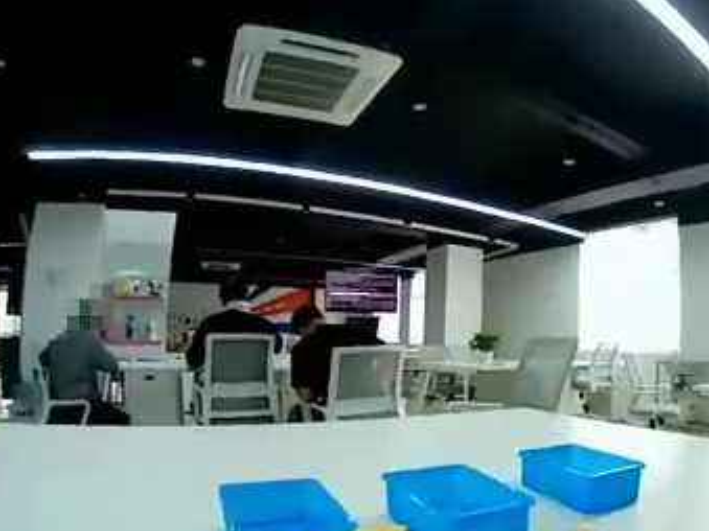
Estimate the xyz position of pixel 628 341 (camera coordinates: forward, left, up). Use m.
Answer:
(4.209, -3.048, -0.801)

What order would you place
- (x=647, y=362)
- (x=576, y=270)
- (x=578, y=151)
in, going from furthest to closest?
(x=576, y=270)
(x=647, y=362)
(x=578, y=151)

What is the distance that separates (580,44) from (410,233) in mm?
3435

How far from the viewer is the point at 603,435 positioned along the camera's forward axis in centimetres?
88.9

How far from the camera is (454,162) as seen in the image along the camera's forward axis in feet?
13.30

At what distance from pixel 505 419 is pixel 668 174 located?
3.86m

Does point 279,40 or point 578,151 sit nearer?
point 279,40

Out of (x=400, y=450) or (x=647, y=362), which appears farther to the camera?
(x=647, y=362)

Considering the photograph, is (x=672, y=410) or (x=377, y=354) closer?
(x=377, y=354)

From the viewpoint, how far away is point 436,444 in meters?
0.89

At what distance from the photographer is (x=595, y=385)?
3886 millimetres

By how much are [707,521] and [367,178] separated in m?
4.23

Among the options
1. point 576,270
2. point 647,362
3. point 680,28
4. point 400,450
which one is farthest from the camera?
point 576,270

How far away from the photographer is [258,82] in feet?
8.43

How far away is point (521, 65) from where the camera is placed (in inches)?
99.54

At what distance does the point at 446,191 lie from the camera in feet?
15.74

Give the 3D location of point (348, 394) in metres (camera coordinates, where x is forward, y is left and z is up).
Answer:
(2.385, 0.048, -0.704)

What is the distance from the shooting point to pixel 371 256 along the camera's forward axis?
218.64 inches

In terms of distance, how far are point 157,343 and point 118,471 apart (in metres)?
3.34

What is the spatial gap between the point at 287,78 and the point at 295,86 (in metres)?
0.11

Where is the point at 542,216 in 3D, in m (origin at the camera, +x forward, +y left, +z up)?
(4.824, -2.160, 0.623)

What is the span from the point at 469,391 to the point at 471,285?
1.58 metres

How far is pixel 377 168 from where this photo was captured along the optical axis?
4342mm
